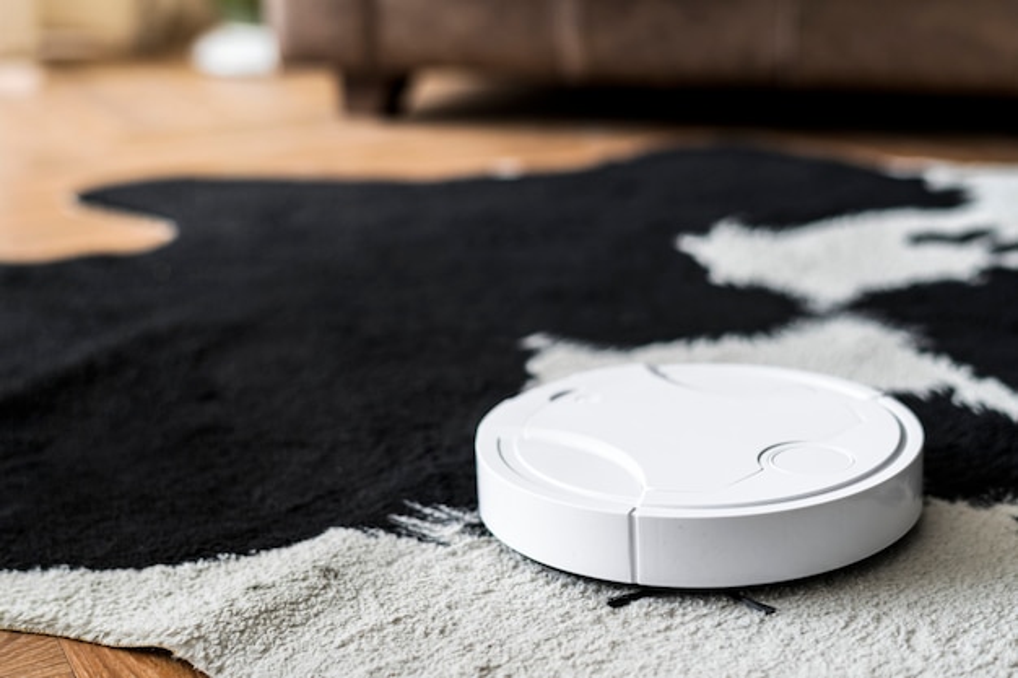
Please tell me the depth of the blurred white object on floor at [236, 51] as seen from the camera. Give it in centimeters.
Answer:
313.9 cm
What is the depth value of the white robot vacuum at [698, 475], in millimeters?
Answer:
1446 mm
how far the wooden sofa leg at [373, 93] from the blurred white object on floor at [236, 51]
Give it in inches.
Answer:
23.2 in
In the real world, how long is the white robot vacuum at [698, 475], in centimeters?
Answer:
29.5 cm
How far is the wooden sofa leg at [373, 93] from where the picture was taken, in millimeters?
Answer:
2611 mm
